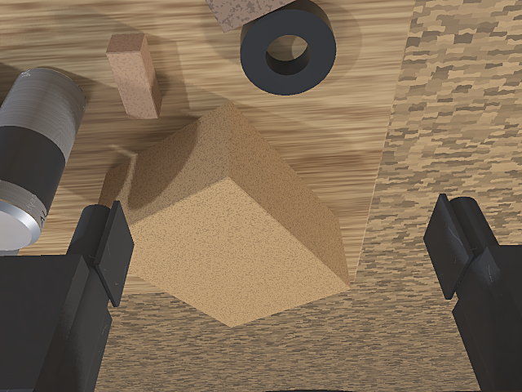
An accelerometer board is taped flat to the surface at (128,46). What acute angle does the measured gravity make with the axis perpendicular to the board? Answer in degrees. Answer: 90
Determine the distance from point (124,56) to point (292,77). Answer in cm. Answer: 11.9
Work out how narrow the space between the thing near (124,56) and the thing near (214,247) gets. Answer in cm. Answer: 3.2
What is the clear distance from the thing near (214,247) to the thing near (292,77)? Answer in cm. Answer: 3.4
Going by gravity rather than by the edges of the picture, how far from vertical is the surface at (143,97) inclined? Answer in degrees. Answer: 90
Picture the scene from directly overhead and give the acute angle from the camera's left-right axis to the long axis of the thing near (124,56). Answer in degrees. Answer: 88
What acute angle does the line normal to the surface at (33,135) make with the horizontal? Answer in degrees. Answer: 0
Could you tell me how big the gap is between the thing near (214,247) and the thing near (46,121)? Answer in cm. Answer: 6.0
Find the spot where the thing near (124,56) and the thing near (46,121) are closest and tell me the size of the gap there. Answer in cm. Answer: 3.5
